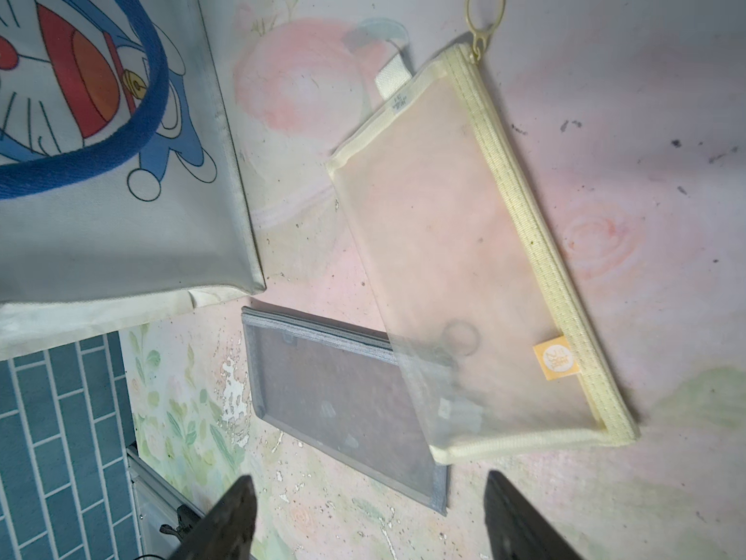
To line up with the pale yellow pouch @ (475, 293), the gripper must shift right.
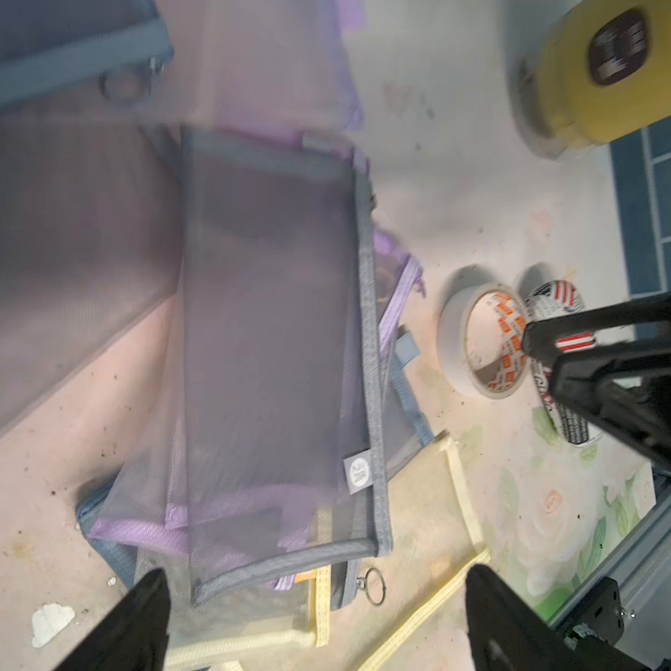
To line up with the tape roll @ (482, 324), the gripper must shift right.
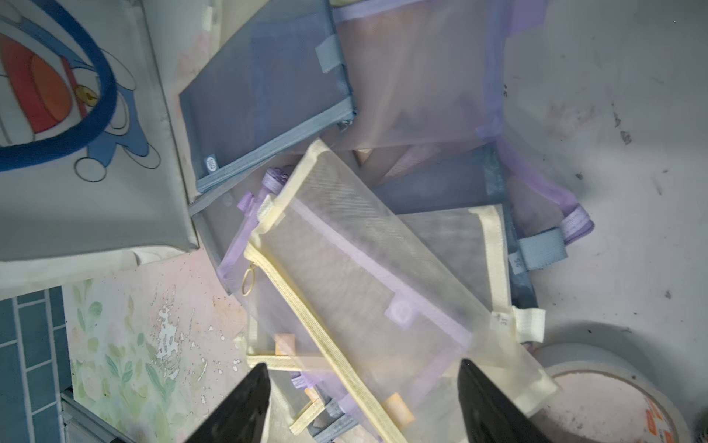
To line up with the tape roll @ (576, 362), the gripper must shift right.
